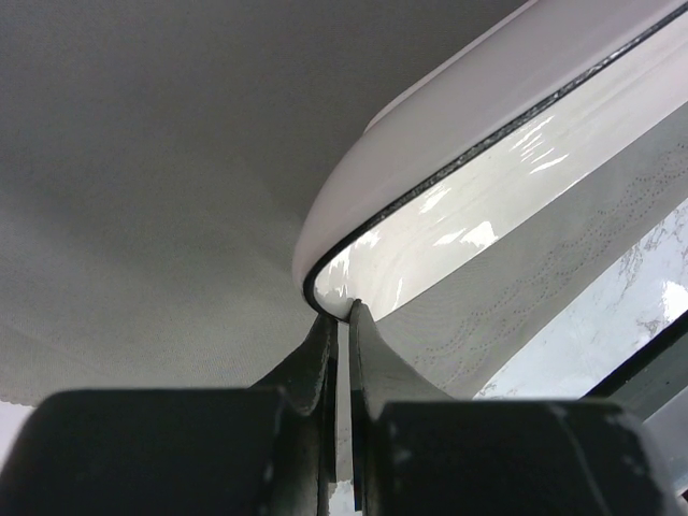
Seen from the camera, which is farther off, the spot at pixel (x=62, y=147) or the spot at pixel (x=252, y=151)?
spot at pixel (x=252, y=151)
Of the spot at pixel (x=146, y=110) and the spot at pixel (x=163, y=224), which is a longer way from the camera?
spot at pixel (x=163, y=224)
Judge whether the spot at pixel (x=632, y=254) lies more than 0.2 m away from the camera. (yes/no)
yes
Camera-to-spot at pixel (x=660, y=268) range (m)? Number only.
0.338
